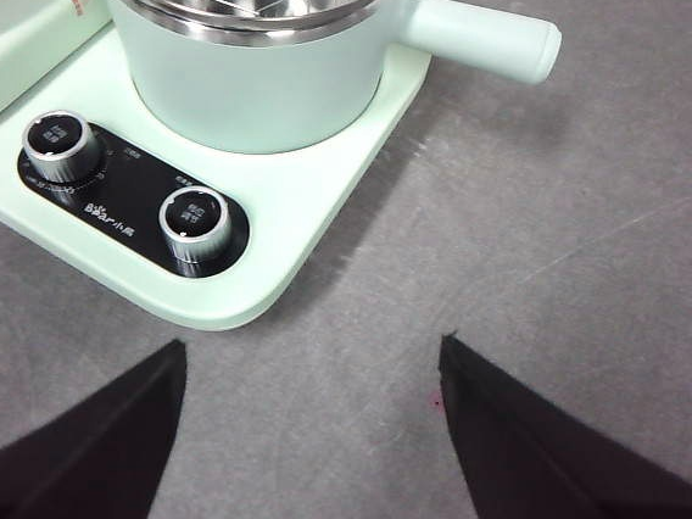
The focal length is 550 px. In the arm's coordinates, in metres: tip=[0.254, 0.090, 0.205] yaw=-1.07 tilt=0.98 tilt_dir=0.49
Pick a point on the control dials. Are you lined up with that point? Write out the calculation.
Control dials: pixel (195, 218)
Where the gripper would land if lowered vertically: (304, 496)
Error right in the picture: about -0.055 m
Error up in the picture: about 0.105 m
Picture right, in the arm's axes = (cos(yaw), sin(yaw)) = (cos(-1.07), sin(-1.07)) = (0.480, -0.877)
Picture up, in the arm's axes = (-sin(yaw), cos(yaw)) = (0.877, 0.480)
Move = error right * picture right + error up * picture up = -0.055 * (0.480, -0.877) + 0.105 * (0.877, 0.480) = (0.066, 0.099) m
New position = tip + move = (0.254, 0.090) + (0.066, 0.099) = (0.320, 0.189) m
Distance to move = sqrt(0.066^2 + 0.099^2) = 0.119 m
Lined up (within 0.02 m)? 0.119 >= 0.02, so no
